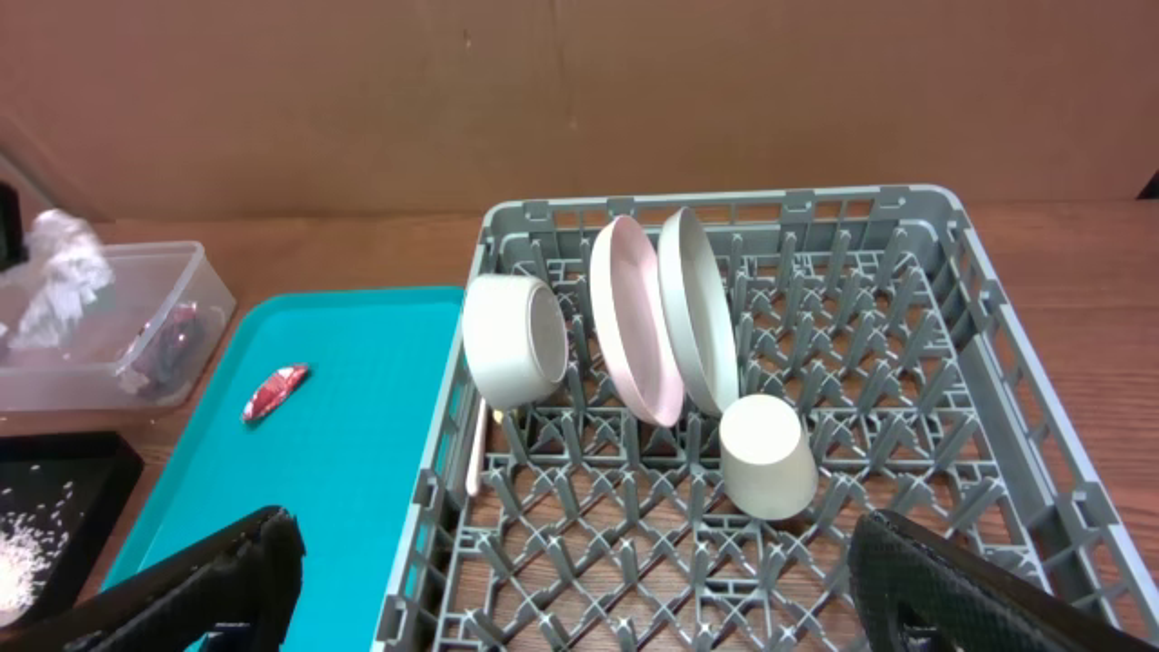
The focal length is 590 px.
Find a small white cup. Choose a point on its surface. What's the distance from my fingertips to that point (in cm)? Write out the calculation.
Where the fingertips would meet: at (572, 539), depth ≈ 9.5 cm
Small white cup: at (513, 316), depth ≈ 45.1 cm
Forward = object depth - fingertip depth = 45.1 - 9.5 = 35.6 cm
Right of the fingertips ≈ -4.6 cm
Down from the fingertips ≈ -4.0 cm
Straight-line distance = sqrt(forward^2 + right^2 + down^2) = sqrt(35.6^2 + (-4.6)^2 + (-4.0)^2) = 36.1 cm
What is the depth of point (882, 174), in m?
0.69
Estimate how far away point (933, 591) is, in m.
0.07
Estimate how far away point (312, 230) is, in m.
0.84
